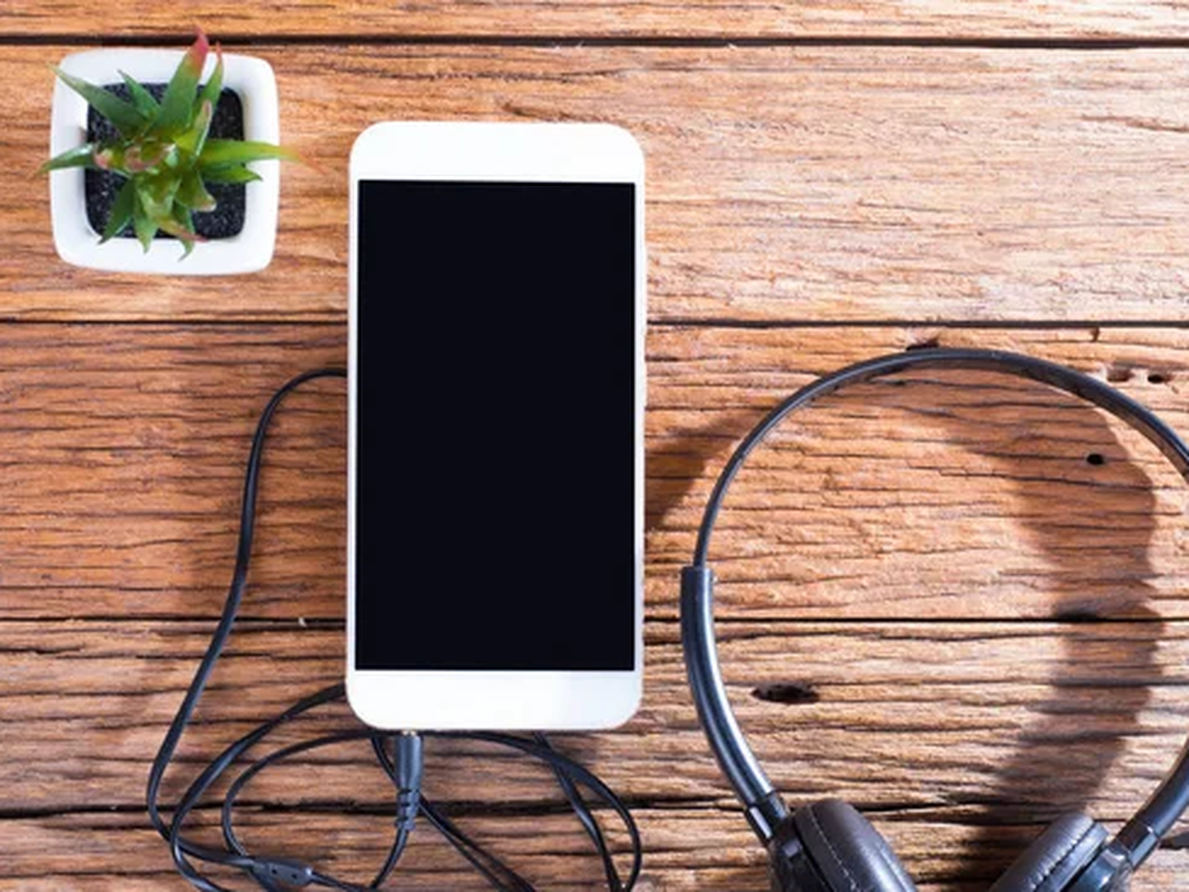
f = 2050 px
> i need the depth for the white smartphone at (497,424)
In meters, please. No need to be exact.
It's 0.52 meters away.
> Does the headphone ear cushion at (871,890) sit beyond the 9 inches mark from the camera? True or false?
True.
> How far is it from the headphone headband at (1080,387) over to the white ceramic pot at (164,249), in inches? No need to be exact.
Approximately 9 inches.
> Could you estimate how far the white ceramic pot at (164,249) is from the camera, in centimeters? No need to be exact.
Roughly 52 centimeters from the viewpoint.
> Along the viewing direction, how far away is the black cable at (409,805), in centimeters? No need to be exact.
Maybe 52 centimeters.
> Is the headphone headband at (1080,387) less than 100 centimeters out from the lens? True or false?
True.
